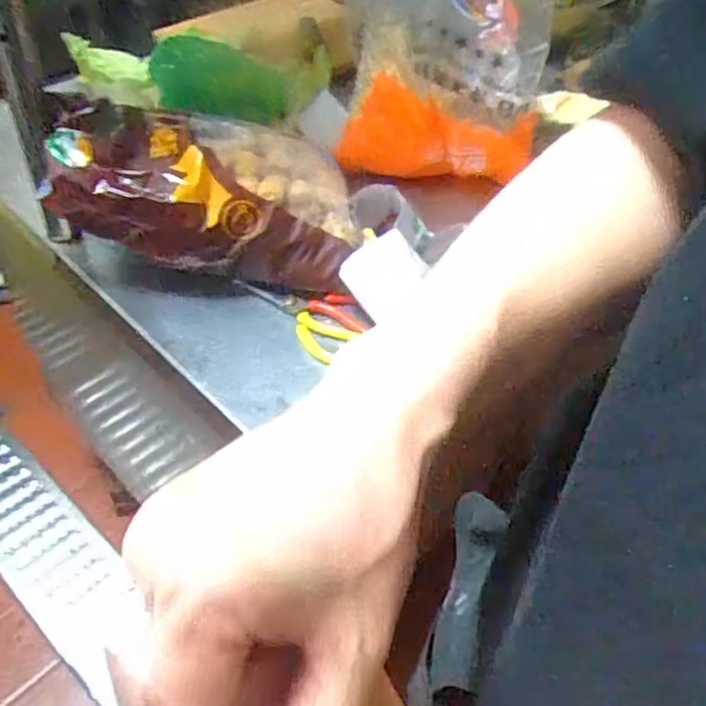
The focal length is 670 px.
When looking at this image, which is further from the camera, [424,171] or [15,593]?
[15,593]

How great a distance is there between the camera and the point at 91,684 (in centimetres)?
129.2

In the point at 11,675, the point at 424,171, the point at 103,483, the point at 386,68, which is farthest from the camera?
the point at 103,483

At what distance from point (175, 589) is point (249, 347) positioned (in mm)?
513

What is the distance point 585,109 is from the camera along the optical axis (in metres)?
1.024

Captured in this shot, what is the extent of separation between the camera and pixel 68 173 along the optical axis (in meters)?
0.639

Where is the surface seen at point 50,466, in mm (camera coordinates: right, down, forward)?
(-677, 255, 1500)

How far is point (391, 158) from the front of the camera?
0.883m

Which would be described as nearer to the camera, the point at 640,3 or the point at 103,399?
the point at 640,3

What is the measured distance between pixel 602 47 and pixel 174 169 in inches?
36.71

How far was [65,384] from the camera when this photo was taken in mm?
1562

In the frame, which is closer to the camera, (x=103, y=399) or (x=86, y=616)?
(x=86, y=616)

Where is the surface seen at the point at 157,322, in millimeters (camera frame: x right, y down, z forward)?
(-208, -32, 714)

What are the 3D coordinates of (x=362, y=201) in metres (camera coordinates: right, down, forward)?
(0.011, -0.178, 0.787)

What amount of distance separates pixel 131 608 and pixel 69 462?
0.362 meters

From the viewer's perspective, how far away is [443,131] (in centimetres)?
84.8

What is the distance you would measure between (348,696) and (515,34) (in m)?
0.771

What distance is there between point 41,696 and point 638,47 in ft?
5.552

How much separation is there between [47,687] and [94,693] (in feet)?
0.288

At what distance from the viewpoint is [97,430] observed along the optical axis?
157.4 cm

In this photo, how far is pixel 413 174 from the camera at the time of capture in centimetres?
90.5

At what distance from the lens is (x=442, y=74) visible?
783mm

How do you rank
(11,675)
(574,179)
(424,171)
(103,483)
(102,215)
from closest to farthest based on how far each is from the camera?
1. (574,179)
2. (102,215)
3. (424,171)
4. (11,675)
5. (103,483)
